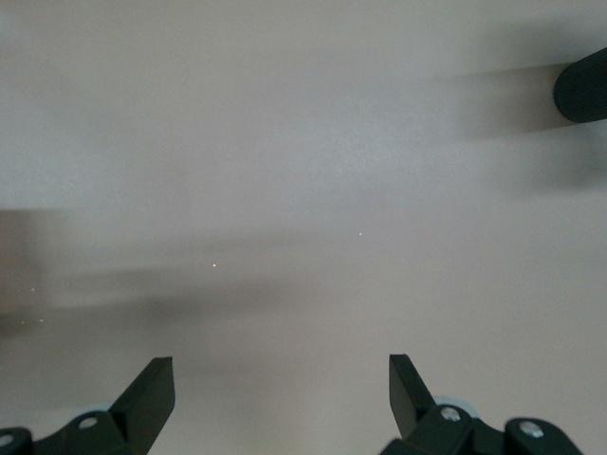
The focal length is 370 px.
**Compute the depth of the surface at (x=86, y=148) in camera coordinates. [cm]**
approximately 58.9 centimeters

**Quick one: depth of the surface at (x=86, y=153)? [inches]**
approximately 23.2 inches

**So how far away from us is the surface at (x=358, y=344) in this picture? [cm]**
approximately 62.4 centimeters

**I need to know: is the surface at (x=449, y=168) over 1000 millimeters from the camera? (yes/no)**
no

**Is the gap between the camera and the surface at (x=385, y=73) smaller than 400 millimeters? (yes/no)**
no

